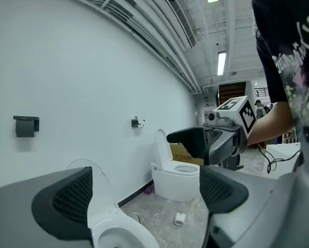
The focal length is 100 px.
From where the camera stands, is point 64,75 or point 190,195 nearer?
point 64,75

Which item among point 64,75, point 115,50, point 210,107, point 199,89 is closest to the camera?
point 64,75

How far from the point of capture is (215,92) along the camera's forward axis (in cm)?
438.9

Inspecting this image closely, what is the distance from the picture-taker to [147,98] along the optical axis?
1.516m

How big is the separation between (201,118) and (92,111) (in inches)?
197.30

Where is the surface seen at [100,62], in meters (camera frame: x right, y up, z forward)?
(-0.583, 0.671, 0.853)

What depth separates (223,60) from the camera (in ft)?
5.993

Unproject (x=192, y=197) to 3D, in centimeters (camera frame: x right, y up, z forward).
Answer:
(49.6, -94.5, 105.0)

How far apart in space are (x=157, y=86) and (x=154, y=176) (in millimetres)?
1563

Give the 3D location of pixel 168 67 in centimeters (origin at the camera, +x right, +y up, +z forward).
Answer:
(39.2, 150.6, 233.6)

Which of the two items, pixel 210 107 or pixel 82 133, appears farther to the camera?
pixel 210 107

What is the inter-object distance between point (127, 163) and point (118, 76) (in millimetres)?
1075

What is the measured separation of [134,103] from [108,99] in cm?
38.6

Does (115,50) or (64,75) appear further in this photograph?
(115,50)

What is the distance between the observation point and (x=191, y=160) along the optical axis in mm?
1584

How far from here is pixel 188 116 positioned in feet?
11.381

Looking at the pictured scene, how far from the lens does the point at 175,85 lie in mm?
2626

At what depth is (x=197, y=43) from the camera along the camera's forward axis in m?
1.764

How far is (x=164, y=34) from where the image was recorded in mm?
1264

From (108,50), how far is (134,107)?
31.44 inches

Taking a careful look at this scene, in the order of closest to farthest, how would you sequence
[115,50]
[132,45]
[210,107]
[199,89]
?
[115,50]
[132,45]
[199,89]
[210,107]

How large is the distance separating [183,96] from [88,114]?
9.665ft

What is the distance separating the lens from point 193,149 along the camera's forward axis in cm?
24.3
